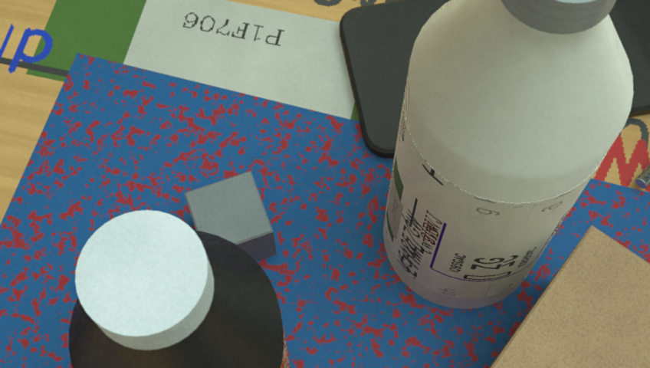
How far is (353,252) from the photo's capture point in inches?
15.23

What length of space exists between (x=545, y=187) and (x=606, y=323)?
2.77 inches

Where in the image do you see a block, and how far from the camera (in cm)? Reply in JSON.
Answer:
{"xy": [234, 214], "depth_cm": 36.3}

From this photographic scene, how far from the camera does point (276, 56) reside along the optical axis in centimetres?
42.6

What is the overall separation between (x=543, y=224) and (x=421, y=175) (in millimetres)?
44

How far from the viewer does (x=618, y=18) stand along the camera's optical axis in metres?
0.424

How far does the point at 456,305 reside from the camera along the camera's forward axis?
374 mm

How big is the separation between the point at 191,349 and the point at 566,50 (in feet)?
0.391

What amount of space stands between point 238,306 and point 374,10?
0.225m

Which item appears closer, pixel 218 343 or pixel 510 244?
pixel 218 343

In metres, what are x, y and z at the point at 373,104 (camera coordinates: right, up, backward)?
(0.022, 0.035, -0.406)

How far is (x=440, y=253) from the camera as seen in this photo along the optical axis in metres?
0.327

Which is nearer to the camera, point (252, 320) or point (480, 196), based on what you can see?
point (252, 320)

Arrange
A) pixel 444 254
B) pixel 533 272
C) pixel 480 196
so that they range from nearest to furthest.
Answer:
pixel 480 196 → pixel 444 254 → pixel 533 272

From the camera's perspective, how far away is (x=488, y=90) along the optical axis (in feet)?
0.796

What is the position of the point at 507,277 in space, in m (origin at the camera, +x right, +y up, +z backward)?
(0.069, -0.035, -0.345)

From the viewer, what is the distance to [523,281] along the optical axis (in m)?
0.382

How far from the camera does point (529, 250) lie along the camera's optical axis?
0.320 m
